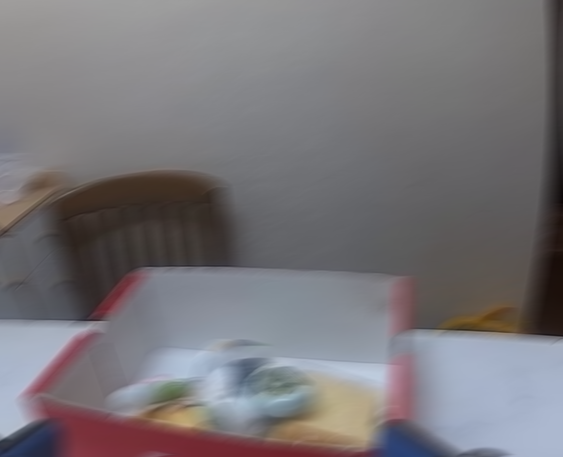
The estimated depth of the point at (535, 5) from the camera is 0.974 meters.
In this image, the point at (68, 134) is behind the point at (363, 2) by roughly 0.164 meters.
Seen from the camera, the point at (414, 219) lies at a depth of 1.235 meters.
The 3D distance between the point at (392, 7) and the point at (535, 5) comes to 0.366 meters.
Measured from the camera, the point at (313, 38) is 1.069 meters away.
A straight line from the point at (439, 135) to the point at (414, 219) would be 0.230 meters long.
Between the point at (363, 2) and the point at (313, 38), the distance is 0.147 meters.
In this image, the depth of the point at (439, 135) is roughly 1.140 meters.
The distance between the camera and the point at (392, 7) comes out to 1.023 meters.
